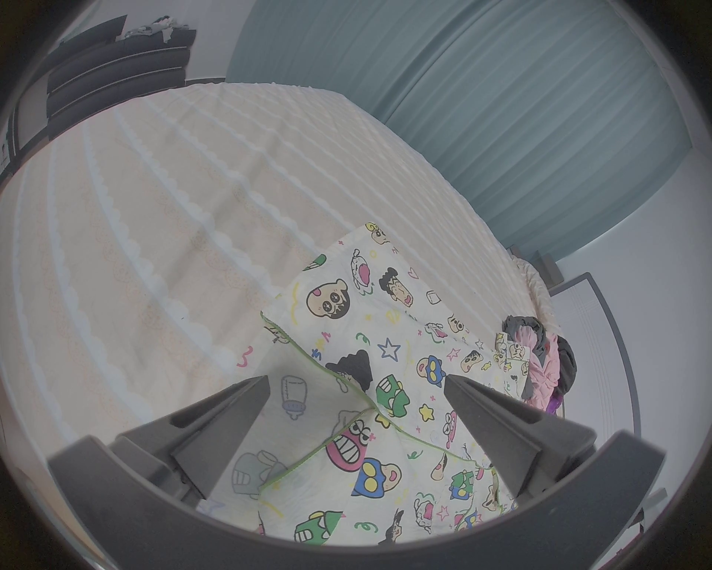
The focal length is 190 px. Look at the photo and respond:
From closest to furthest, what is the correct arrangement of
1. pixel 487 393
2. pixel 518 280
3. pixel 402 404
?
pixel 487 393
pixel 402 404
pixel 518 280

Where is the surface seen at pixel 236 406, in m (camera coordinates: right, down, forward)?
(-0.049, 0.050, 0.064)

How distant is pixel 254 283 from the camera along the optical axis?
17.1cm

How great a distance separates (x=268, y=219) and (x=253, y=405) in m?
0.20

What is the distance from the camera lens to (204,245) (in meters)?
0.16

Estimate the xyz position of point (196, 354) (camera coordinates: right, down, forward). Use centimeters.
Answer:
(-12.3, 5.4, 11.8)

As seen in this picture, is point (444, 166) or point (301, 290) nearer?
point (301, 290)

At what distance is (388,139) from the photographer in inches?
27.33

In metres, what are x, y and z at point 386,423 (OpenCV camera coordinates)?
(0.033, 0.140, 0.167)

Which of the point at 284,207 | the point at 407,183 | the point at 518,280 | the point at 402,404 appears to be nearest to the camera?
the point at 402,404

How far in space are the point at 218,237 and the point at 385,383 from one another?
23.1 cm

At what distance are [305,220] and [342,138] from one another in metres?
0.37

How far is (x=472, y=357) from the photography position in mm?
294

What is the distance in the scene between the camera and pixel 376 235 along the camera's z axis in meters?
0.30

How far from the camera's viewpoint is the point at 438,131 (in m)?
0.96

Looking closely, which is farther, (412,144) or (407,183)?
(412,144)

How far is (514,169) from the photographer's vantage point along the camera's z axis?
0.89 meters

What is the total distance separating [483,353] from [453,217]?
49.2 cm

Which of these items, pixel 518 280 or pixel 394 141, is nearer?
pixel 394 141

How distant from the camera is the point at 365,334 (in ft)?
0.68

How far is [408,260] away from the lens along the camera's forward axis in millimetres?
322

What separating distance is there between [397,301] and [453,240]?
355 millimetres

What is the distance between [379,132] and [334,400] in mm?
922
